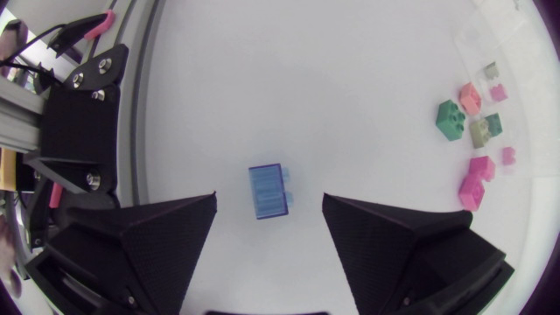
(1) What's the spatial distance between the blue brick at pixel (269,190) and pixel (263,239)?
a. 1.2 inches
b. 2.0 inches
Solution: b. 2.0 inches
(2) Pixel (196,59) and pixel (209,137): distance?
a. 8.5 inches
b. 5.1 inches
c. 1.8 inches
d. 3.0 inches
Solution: d. 3.0 inches
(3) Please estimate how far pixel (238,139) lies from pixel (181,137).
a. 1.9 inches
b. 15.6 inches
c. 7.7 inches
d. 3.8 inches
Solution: a. 1.9 inches
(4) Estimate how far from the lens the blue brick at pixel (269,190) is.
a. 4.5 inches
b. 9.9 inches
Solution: a. 4.5 inches
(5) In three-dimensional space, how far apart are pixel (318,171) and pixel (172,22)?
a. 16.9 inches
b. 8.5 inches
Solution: b. 8.5 inches
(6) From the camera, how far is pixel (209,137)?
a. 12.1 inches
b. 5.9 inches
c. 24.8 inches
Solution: b. 5.9 inches
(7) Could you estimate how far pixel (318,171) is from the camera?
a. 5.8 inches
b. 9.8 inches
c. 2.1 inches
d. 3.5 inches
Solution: a. 5.8 inches
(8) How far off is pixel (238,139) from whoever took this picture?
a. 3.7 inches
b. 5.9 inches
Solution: b. 5.9 inches
